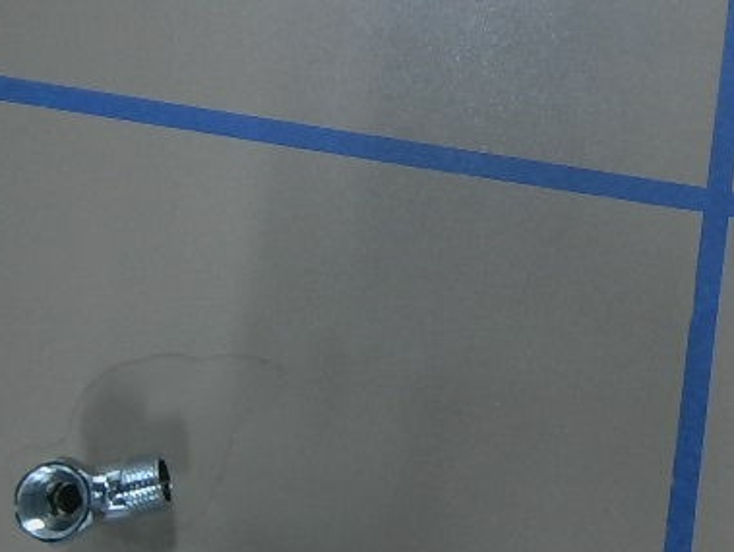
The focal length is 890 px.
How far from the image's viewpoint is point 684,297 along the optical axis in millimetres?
337

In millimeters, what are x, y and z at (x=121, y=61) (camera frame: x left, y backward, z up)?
(99, -366, 86)

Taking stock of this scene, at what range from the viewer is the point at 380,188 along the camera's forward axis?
35.1cm

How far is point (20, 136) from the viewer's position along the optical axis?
362mm

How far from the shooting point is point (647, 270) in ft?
1.11

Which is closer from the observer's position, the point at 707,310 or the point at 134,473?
the point at 134,473

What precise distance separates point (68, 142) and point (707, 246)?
254 millimetres

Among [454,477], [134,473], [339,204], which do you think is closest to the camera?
[134,473]

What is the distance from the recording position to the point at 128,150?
35.9 centimetres

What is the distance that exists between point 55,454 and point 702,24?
0.30m

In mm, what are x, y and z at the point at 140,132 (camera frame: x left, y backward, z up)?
(89, -360, 57)

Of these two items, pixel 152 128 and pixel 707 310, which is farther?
pixel 152 128

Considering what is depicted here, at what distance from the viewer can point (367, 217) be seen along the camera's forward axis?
0.35m

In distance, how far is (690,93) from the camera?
35.1cm

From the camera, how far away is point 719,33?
0.35 meters

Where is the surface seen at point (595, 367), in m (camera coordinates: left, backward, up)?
(-0.087, -0.334, -0.034)

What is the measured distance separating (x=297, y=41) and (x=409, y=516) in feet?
0.63

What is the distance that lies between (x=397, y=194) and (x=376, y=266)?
0.03 meters

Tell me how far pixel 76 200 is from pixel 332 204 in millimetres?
100

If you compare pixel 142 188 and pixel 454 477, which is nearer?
pixel 454 477

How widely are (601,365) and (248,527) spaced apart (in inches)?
5.70

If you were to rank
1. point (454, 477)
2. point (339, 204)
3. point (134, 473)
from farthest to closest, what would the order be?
point (339, 204)
point (454, 477)
point (134, 473)

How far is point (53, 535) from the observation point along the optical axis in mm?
278
